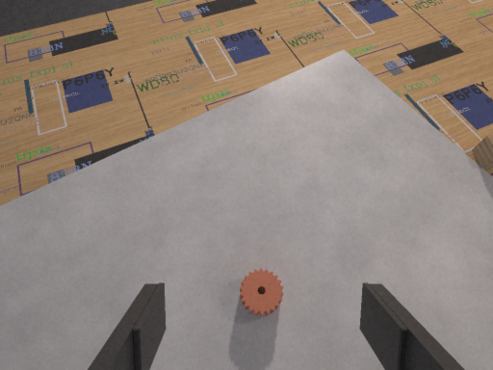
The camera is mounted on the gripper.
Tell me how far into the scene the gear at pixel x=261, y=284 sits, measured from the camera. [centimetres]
Measured from the camera, the gear at pixel x=261, y=284 is 27.6 centimeters away.
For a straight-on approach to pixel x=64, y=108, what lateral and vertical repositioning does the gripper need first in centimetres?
The gripper is lined up with pixel x=64, y=108 once it moves 23.8 centimeters left and 11.3 centimeters up.
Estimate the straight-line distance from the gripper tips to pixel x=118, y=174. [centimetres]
From the end effector fingertips to pixel x=118, y=174 it is 27.1 centimeters.
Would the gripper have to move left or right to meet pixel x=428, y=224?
From the hand's current position, pixel x=428, y=224 is to the right.
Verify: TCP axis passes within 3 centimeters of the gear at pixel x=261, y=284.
no
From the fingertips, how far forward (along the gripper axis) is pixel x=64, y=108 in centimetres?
Pixel x=64, y=108 lies ahead of the gripper tips, along the gripper axis, by 28.6 centimeters.
